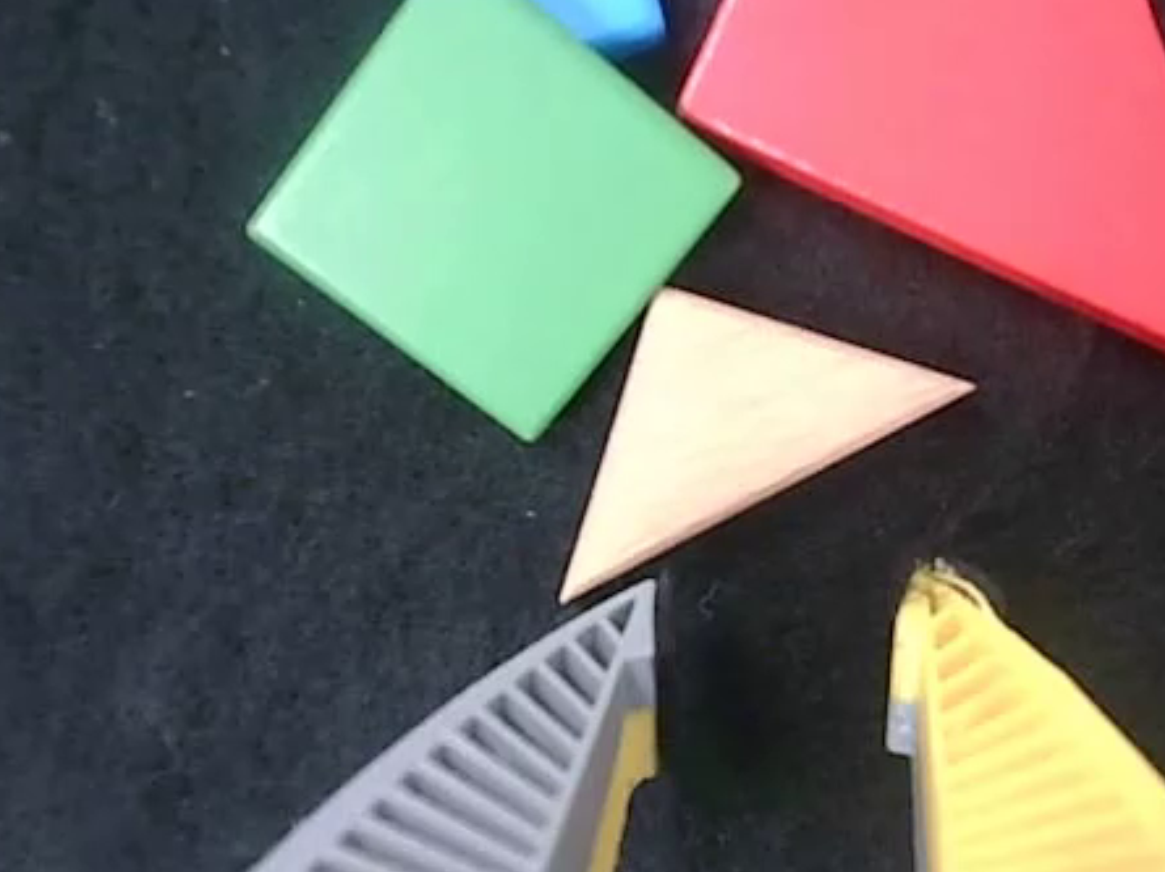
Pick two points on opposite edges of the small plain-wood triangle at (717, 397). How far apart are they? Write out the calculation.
True span ≈ 2.4 cm
Edges: (663, 292), (769, 496)
Apparent span = √((769 - 663)² + (496 - 292)²) = 230 px
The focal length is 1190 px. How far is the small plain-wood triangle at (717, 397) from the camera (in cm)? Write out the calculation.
Distance = focal length · true span / apparent span = 1190 · 2.4 / 230 = 12.4 cm
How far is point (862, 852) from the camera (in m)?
0.133
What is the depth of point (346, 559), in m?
0.132
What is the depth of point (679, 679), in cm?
13.2
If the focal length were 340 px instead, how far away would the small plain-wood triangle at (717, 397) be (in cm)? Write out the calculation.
Distance = focal length · true span / apparent span = 340 · 2.4 / 230 = 3.5 cm
